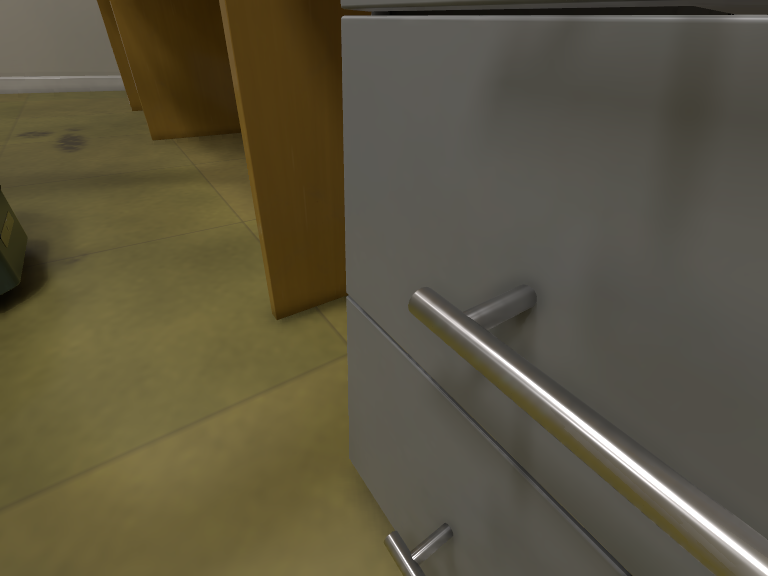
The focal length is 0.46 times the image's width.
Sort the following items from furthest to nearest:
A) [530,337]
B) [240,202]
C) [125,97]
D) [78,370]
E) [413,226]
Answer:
[125,97] > [240,202] > [78,370] > [413,226] > [530,337]

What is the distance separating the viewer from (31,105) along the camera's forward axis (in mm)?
2192

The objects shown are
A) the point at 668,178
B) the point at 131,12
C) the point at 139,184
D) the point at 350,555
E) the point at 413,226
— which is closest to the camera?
the point at 668,178

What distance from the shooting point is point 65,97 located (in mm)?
2458

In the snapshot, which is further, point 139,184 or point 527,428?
point 139,184

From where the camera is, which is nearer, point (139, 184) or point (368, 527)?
point (368, 527)

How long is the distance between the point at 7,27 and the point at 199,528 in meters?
3.54

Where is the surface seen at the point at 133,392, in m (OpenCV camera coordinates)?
(-0.369, 0.154, 0.535)

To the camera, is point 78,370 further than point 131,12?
No

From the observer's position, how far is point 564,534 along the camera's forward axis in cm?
16.6

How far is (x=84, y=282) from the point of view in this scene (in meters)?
0.75

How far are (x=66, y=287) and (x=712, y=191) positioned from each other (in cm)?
96.9

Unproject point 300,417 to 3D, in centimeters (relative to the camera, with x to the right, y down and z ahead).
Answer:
(-11.8, 18.3, 51.3)

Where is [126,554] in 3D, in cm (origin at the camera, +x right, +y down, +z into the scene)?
(-26.4, 27.3, 37.3)

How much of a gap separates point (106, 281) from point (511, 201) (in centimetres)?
88.3

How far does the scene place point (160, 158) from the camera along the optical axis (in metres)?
1.46

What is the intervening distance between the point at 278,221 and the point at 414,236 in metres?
0.44

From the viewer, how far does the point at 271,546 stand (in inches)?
15.12

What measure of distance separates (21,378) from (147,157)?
119.5 cm

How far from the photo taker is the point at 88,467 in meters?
0.44

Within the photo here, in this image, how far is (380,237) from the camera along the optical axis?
219mm

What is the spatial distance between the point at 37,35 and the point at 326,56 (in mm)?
3261

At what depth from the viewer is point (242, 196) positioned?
3.835 ft
